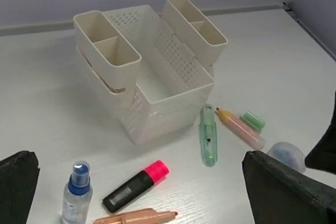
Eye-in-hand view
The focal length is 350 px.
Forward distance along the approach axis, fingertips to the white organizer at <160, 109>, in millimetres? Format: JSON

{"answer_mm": 243}

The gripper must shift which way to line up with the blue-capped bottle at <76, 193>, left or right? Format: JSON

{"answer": "left"}

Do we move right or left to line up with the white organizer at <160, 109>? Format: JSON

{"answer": "right"}

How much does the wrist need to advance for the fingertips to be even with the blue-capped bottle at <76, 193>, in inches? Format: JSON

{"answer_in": 3.5}

